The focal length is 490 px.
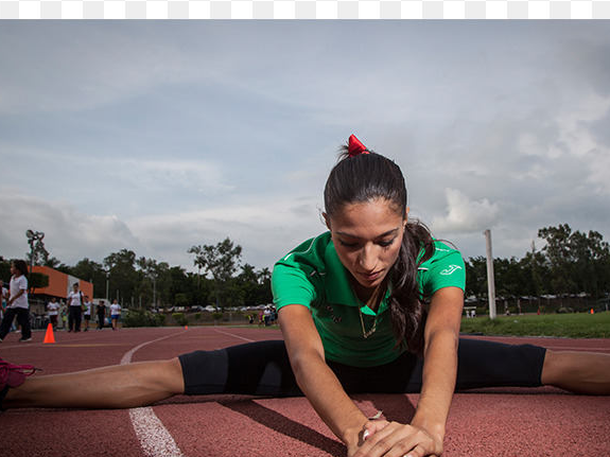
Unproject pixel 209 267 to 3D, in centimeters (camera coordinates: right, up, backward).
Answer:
(-1315, -560, -7151)

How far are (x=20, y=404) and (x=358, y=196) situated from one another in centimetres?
220

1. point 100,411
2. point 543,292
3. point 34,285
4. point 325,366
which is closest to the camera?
point 325,366

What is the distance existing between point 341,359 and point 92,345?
9742 mm

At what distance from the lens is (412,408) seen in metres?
2.71

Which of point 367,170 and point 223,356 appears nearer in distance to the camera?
point 367,170

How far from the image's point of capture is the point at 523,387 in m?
3.01

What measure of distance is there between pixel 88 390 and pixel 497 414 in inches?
86.9

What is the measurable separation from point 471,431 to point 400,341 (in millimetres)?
523

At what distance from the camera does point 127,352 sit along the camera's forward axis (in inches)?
350

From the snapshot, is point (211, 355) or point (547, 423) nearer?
point (547, 423)

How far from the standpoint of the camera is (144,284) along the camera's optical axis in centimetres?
8198

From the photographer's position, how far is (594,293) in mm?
60658

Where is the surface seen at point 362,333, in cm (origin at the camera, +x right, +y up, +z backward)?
(30, -55, -253)

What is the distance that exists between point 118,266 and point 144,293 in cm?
650

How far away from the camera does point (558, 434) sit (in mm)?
1957

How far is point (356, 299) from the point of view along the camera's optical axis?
92.5 inches

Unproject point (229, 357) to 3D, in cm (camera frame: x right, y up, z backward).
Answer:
(-43, -75, -291)

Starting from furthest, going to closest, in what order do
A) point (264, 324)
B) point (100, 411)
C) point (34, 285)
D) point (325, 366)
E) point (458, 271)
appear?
point (264, 324) > point (34, 285) > point (100, 411) > point (458, 271) > point (325, 366)

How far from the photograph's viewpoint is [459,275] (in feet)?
7.34

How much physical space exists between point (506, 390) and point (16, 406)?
291 cm

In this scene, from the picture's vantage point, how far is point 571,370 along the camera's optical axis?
2.64 metres

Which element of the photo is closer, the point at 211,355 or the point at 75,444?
the point at 75,444
